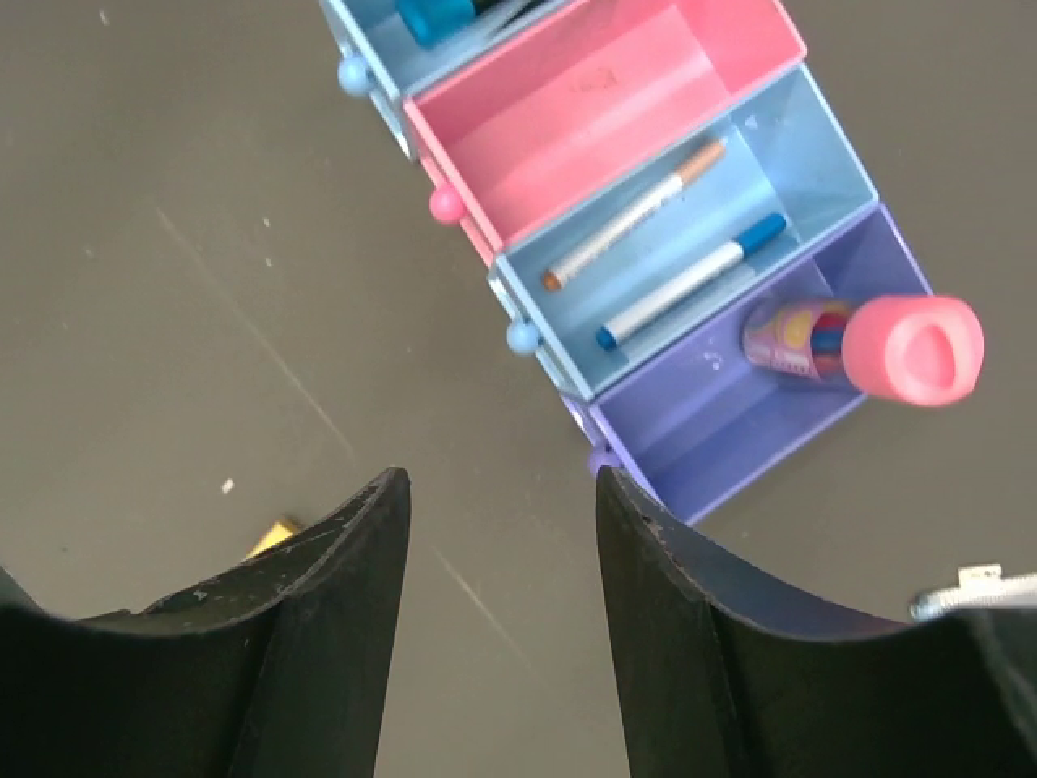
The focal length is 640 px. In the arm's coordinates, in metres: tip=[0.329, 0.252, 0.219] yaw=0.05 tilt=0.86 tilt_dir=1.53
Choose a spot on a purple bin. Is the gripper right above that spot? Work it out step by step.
Purple bin: at (713, 430)
Going straight down, the gripper lands at: (467, 424)
Offset right in the image ≈ 0.140 m
Offset up in the image ≈ -0.003 m
Image right, in the arm's axes = (cos(yaw), sin(yaw)) = (cos(0.05), sin(0.05)) = (0.999, 0.050)
Image up, in the arm's axes = (-sin(yaw), cos(yaw)) = (-0.050, 0.999)
Move = offset right · image right + offset up · image up = 0.140 · (0.999, 0.050) + (-0.003) · (-0.050, 0.999) = (0.140, 0.004) m
New position = tip + move = (0.329, 0.252) + (0.140, 0.004) = (0.469, 0.256) m
Length of the move = √(0.140² + 0.004²) = 0.140 m
Lined up (within 0.02 m)? 0.140 ≥ 0.02, so no
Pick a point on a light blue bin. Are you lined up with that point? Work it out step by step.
Light blue bin: at (793, 153)
Going straight down, the gripper lands at: (467, 424)
Offset right in the image ≈ 0.164 m
Offset up in the image ≈ 0.142 m
Image right, in the arm's axes = (cos(yaw), sin(yaw)) = (cos(0.05), sin(0.05)) = (0.999, 0.050)
Image up, in the arm's axes = (-sin(yaw), cos(yaw)) = (-0.050, 0.999)
Move = offset right · image right + offset up · image up = 0.164 · (0.999, 0.050) + 0.142 · (-0.050, 0.999) = (0.157, 0.150) m
New position = tip + move = (0.329, 0.252) + (0.157, 0.150) = (0.486, 0.402) m
Length of the move = √(0.157² + 0.150²) = 0.217 m
Lined up (within 0.02 m)? 0.217 ≥ 0.02, so no
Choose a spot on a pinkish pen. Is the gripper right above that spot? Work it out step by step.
Pinkish pen: at (635, 213)
Going straight down, the gripper lands at: (467, 424)
Offset right in the image ≈ 0.089 m
Offset up in the image ≈ 0.115 m
Image right, in the arm's axes = (cos(yaw), sin(yaw)) = (cos(0.05), sin(0.05)) = (0.999, 0.050)
Image up, in the arm's axes = (-sin(yaw), cos(yaw)) = (-0.050, 0.999)
Move = offset right · image right + offset up · image up = 0.089 · (0.999, 0.050) + 0.115 · (-0.050, 0.999) = (0.083, 0.119) m
New position = tip + move = (0.329, 0.252) + (0.083, 0.119) = (0.412, 0.371) m
Length of the move = √(0.083² + 0.119²) = 0.145 m
Lined up (within 0.02 m)? 0.145 ≥ 0.02, so no
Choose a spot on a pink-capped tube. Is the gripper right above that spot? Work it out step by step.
Pink-capped tube: at (877, 344)
Going straight down, the gripper lands at: (467, 424)
Offset right in the image ≈ 0.152 m
Offset up in the image ≈ 0.038 m
Image right, in the arm's axes = (cos(yaw), sin(yaw)) = (cos(0.05), sin(0.05)) = (0.999, 0.050)
Image up, in the arm's axes = (-sin(yaw), cos(yaw)) = (-0.050, 0.999)
Move = offset right · image right + offset up · image up = 0.152 · (0.999, 0.050) + 0.038 · (-0.050, 0.999) = (0.150, 0.046) m
New position = tip + move = (0.329, 0.252) + (0.150, 0.046) = (0.479, 0.298) m
Length of the move = √(0.150² + 0.046²) = 0.157 m
Lined up (within 0.02 m)? 0.157 ≥ 0.02, so no
